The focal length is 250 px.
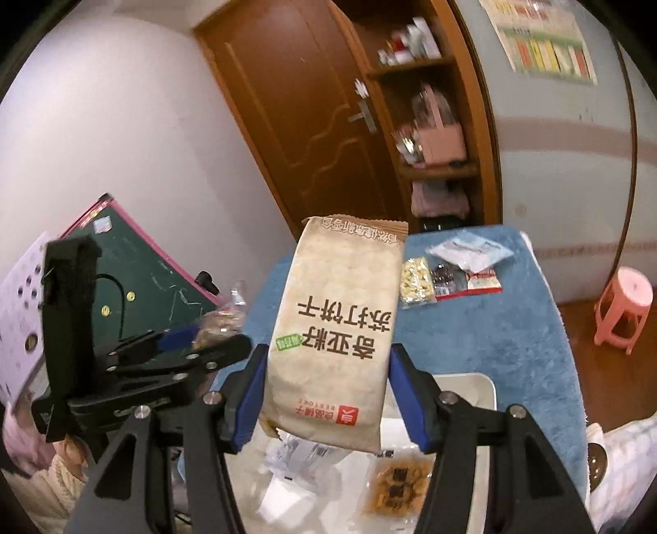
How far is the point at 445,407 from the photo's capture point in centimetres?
6.5

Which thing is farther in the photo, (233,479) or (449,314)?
(449,314)

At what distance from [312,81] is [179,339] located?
57.55 inches

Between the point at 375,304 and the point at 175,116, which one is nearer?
the point at 375,304

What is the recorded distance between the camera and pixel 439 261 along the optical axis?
491mm

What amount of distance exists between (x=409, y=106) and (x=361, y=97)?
25.9 cm

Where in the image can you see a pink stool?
[624, 308]

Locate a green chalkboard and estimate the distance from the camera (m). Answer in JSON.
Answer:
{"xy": [136, 279], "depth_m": 0.642}

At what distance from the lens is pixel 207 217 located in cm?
115.5

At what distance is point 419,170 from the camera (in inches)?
33.02

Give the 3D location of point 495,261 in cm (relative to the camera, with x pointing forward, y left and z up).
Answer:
(38.7, -30.6, 4.0)

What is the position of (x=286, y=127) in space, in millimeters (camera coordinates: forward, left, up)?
(1303, 256, 943)

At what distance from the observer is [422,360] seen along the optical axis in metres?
0.352

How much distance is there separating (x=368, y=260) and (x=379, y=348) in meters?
0.042

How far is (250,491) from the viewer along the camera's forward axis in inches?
10.32

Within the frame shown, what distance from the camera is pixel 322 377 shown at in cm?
10.0

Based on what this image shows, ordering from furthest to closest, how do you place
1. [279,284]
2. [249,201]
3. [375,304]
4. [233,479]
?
[249,201] > [279,284] > [233,479] > [375,304]

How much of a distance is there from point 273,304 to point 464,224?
944mm

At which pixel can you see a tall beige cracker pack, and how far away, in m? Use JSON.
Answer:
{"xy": [337, 324], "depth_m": 0.107}

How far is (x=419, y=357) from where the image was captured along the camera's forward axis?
357mm
